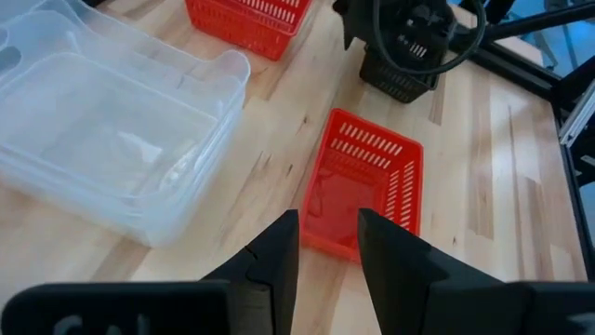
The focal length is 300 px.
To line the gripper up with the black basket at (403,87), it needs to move 14 centimeters to the right.
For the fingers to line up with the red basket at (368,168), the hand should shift 7 centimeters to the right.
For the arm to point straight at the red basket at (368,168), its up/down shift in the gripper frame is 7 centimeters down.
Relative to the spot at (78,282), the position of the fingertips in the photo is higher.
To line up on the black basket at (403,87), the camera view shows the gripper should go up.
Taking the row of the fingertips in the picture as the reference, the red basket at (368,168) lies above it.
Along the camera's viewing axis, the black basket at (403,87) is 43 centimeters out.
